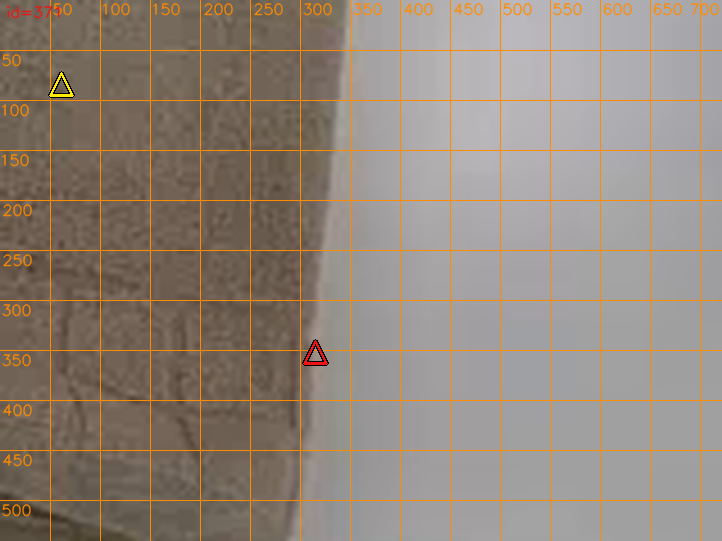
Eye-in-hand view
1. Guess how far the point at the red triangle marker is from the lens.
27.2 centimetres.
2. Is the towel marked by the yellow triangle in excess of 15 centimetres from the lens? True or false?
True.
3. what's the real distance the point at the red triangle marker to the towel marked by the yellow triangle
9.8 centimetres.
